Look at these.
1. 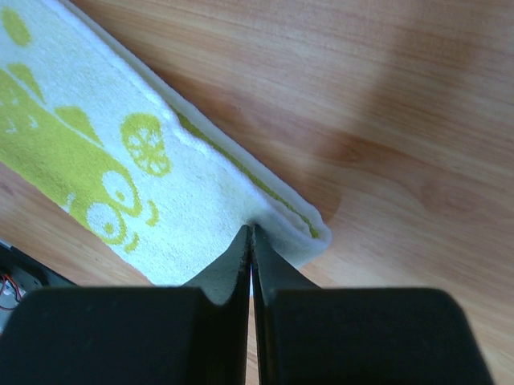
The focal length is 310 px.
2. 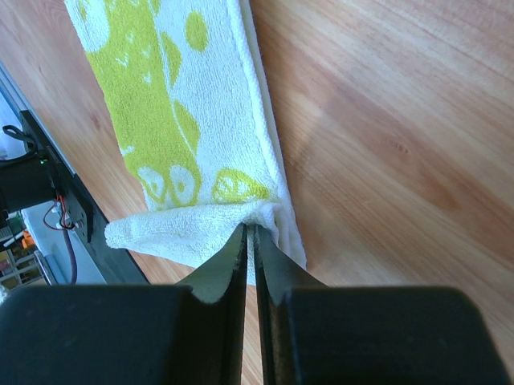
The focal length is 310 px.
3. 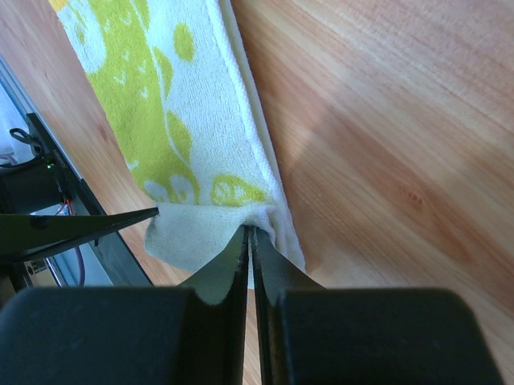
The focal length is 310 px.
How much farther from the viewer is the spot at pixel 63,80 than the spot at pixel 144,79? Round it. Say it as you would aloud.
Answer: thirteen centimetres
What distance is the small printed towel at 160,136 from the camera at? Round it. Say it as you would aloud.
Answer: eighteen centimetres
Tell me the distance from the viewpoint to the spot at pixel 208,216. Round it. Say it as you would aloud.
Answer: seventeen centimetres
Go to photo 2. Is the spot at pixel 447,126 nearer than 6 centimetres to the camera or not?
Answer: no
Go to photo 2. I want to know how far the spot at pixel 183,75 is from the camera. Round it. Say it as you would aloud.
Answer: fourteen centimetres
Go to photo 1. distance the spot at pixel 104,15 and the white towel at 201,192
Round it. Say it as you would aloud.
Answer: eight centimetres
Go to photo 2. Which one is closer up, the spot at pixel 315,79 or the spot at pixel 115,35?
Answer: the spot at pixel 315,79
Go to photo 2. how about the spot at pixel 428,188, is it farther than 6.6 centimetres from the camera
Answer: yes
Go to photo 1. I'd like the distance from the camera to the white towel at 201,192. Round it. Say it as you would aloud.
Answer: fourteen centimetres
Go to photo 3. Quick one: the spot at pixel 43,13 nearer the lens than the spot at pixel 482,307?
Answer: no
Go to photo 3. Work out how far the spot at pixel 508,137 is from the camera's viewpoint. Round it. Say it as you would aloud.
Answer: eight centimetres
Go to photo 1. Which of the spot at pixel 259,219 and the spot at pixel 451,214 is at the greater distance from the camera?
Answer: the spot at pixel 259,219
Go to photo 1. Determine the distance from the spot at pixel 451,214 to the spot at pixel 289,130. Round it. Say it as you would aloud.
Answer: seven centimetres
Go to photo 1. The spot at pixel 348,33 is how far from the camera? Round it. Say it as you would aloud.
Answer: nine centimetres
